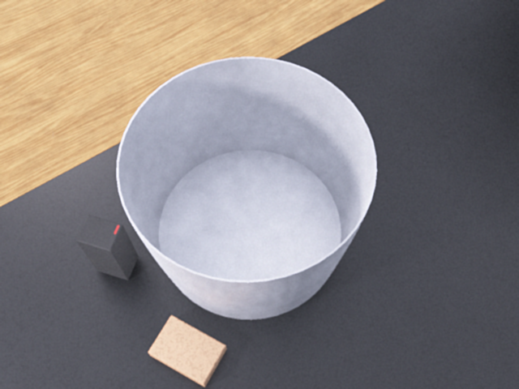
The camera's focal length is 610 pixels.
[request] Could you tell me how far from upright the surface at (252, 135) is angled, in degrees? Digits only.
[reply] 6
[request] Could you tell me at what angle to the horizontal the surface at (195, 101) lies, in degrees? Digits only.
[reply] 85
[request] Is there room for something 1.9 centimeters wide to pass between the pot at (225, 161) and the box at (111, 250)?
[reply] No.
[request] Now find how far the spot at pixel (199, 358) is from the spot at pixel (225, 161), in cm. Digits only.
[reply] 18.7
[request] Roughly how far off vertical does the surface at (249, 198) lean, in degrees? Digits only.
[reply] 90
